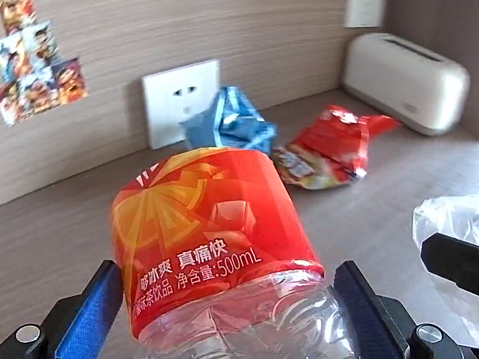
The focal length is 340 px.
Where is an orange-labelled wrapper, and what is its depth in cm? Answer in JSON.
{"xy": [204, 223], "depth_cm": 10.2}
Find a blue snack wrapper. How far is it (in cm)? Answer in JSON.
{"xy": [232, 122], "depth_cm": 27.9}
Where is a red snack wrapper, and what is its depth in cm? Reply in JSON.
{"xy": [329, 154], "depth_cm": 29.3}
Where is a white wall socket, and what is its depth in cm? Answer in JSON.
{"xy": [365, 9], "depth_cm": 41.3}
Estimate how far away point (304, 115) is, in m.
0.415
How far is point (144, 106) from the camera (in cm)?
33.0
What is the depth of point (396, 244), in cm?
25.5
